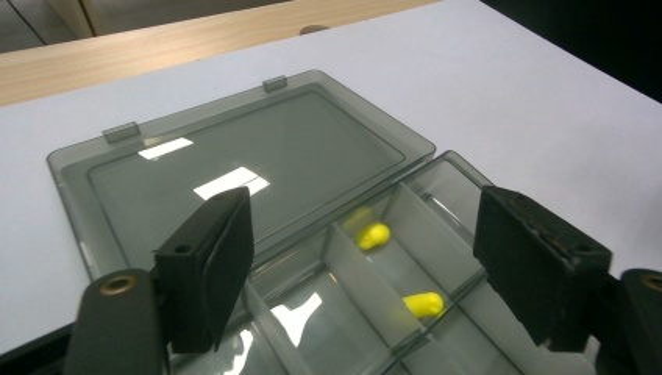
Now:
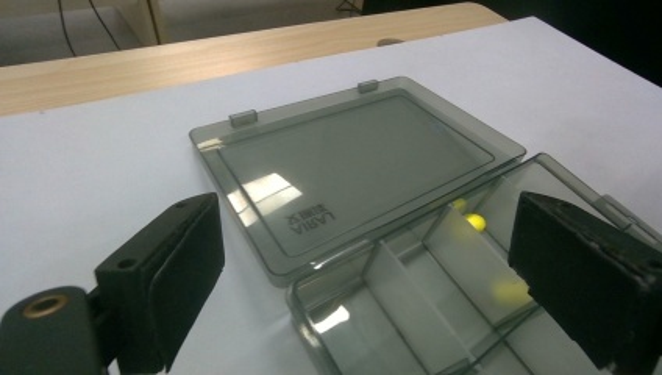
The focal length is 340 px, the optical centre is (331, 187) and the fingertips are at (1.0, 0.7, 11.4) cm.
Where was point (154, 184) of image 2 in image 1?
out of view
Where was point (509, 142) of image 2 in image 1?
[420, 140]
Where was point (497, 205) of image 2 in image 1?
[403, 210]
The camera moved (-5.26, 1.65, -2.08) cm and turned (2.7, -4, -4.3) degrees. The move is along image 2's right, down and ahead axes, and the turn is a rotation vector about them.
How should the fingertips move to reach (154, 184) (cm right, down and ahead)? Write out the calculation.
In image 1: out of view, so can't triangulate
Depth: about 21.2 cm
Right of the camera = (x - centre x) * depth / focal length = (154 - 331) * 21.2 / 340 = -11.0 cm
Down from the camera = (y - centre y) * depth / focal length = (184 - 187) * 21.2 / 340 = -0.2 cm
From the fingertips = (right, down, depth) - fingertips = (-11.0, -0.2, 21.2) - (1.0, 0.7, 11.4) = (-12.0, -0.9, 9.8) cm
Is that point where the fingertips would close? no
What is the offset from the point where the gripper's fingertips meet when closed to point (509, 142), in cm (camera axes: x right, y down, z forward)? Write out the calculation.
In image 1: (420, 140)
Lens distortion: small
With the camera's turn undone = (420, 140) rotated by (-2.7, 4, 4.3) degrees = (448, 163)
Parallax in x = 448 - 509 = -61 px
Pixels from centre = 448 - 331 = 117 px
Depth = (focal length * move right - pixels from centre * move ahead) / parallax = (340 * (-5.26) - 117 * (-2.08)) / (-61) = (-1788.4 - (-243.36)) / (-61) = -1545.04 / (-61) = 25.3 cm
Right of the camera = (x - centre x) * depth / focal length = (509 - 331) * 25.3 / 340 = 13.2 cm
Down from the camera = (y - centre y) * depth / focal length = (142 - 187) * 25.3 / 340 = -3.3 cm
From the fingertips = (right, down, depth) - fingertips = (13.2, -3.3, 25.3) - (1.0, 0.7, 11.4) = (12.2, -4.0, 13.9) cm
Is that point where the fingertips would close? no
